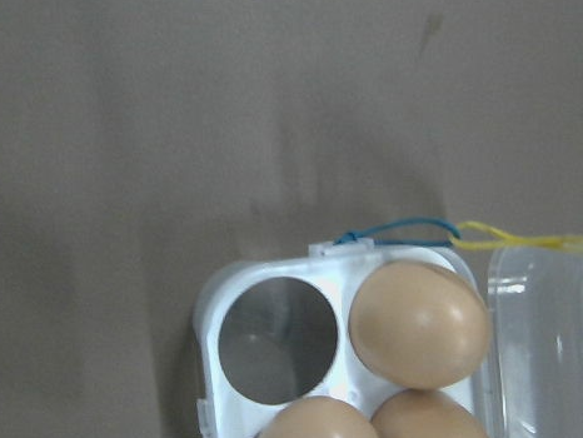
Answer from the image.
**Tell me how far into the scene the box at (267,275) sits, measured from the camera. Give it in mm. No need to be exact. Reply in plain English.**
191 millimetres.

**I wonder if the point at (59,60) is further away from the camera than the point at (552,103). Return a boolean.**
false

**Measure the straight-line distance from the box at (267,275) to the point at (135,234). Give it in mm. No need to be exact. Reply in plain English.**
The distance is about 52 millimetres.

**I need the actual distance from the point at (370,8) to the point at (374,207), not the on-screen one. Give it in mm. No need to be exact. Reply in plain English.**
It comes to 81 millimetres.

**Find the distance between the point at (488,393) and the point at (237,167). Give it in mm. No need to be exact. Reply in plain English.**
~128 millimetres

